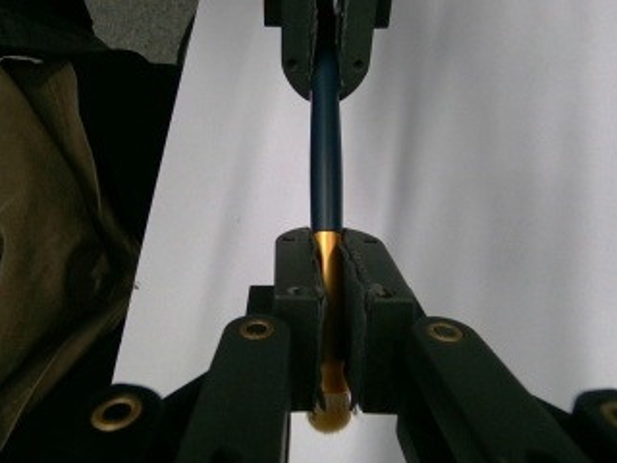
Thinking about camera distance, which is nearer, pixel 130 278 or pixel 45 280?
pixel 45 280

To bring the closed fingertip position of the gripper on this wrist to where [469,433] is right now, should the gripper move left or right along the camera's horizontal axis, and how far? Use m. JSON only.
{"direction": "right", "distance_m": 0.017}

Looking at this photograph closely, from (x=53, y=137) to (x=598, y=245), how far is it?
0.340m

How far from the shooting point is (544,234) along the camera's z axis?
20.1cm

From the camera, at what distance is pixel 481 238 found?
20.1cm

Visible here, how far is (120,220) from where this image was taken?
11.95 inches

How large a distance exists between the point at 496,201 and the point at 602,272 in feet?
0.181

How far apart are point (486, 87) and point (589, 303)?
114mm

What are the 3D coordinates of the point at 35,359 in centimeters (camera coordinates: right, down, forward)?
(-18.5, 8.7, 27.2)

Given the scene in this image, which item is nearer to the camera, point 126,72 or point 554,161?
point 554,161

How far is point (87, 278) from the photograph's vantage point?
28.2 cm

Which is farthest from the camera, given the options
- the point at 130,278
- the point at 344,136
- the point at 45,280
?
the point at 130,278

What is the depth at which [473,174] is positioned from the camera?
0.208 metres

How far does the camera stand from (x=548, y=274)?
0.197 m

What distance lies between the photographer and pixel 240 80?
221 mm

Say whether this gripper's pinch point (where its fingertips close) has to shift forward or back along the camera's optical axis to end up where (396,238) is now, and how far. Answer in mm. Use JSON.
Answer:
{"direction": "forward", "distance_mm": 88}

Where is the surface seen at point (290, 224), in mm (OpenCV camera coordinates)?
(-9, -3, 203)

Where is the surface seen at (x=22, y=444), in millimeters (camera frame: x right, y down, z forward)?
(-191, 143, 267)

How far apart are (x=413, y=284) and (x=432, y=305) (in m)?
0.013

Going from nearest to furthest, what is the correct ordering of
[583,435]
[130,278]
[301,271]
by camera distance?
1. [583,435]
2. [301,271]
3. [130,278]

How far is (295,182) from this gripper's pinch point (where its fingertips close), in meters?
0.100

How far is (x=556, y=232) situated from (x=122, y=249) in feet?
0.897

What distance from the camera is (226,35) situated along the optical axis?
0.745 ft

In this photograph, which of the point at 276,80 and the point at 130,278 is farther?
the point at 130,278

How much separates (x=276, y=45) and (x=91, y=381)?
0.258m

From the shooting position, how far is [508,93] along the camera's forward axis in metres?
0.219

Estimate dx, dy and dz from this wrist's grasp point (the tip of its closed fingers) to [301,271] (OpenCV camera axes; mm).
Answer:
(-3, 1, -33)
